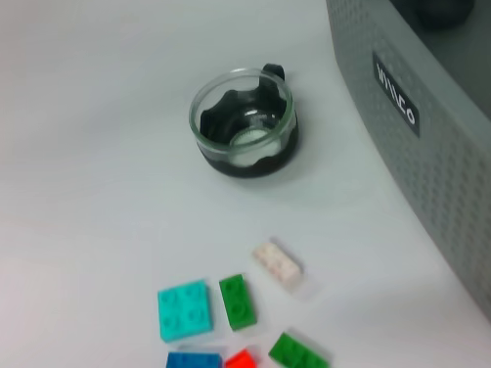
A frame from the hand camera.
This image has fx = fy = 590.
Q1. What's the distance from my viewpoint to the storage bin?
A1. The storage bin sits about 0.315 m away.

Q2. Roughly how long would you say the white block is?
A2. Around 0.036 m, longest side.

Q3. Please tell me the depth of the teacup as seen from the camera.
A3. About 0.449 m.

Q4. How wide do my fingers need to spread to hold the white block?
A4. 0.016 m wide.

